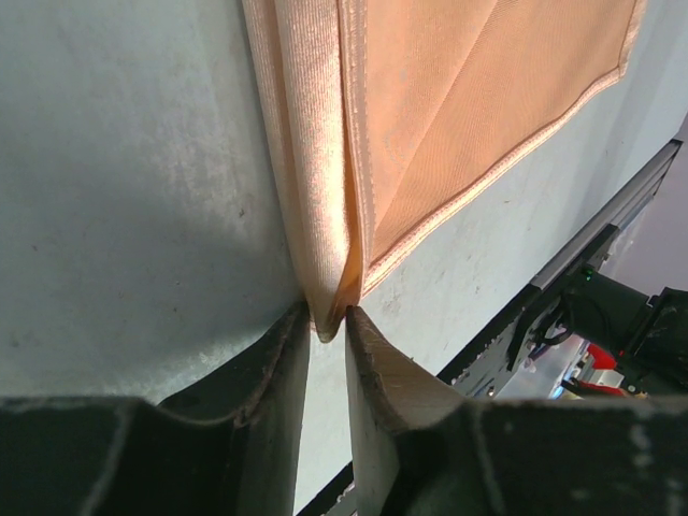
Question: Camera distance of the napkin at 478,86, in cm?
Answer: 16.8

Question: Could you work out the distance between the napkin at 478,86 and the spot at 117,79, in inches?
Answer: 5.1

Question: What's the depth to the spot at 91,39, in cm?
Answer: 7.2

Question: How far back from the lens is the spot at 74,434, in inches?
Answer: 1.2

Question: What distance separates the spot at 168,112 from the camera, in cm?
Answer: 8.8

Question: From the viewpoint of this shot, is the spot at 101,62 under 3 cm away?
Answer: no

